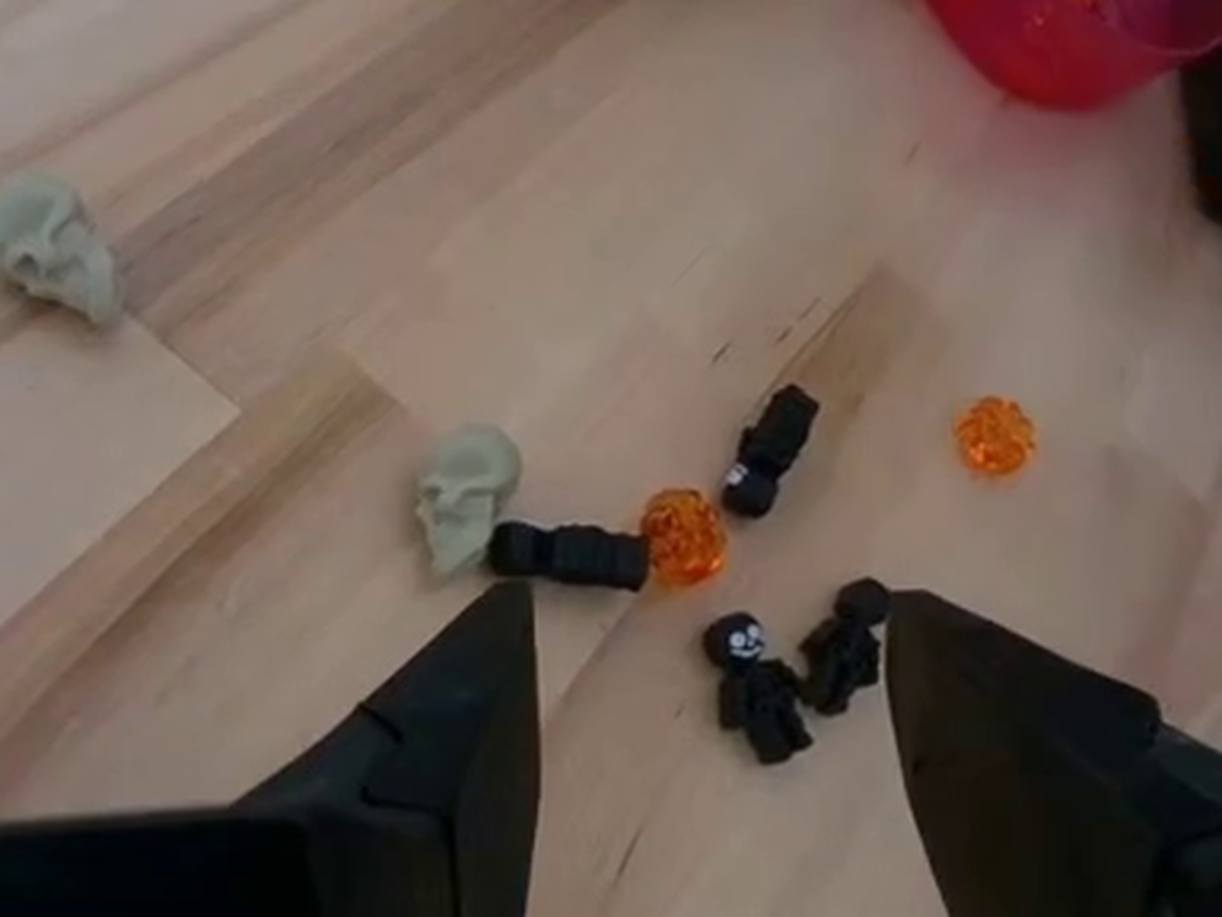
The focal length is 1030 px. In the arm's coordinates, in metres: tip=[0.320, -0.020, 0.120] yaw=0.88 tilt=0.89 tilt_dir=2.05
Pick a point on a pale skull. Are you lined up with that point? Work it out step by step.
Pale skull: at (466, 495)
Where the gripper would land if lowered vertically: (457, 800)
Offset right in the image ≈ -0.009 m
Offset up in the image ≈ 0.059 m
Image right, in the arm's axes = (cos(yaw), sin(yaw)) = (cos(0.88), sin(0.88)) = (0.637, 0.771)
Image up, in the arm's axes = (-sin(yaw), cos(yaw)) = (-0.771, 0.637)
Move = offset right × image right + offset up × image up = -0.009 × (0.637, 0.771) + 0.059 × (-0.771, 0.637) = (-0.051, 0.031) m
Target = tip + move = (0.320, -0.020) + (-0.051, 0.031) = (0.269, 0.011) m
Length of the move = √((-0.051)² + 0.031²) = 0.060 m
Lined up (within 0.02 m)? 0.060 ≥ 0.02, so no
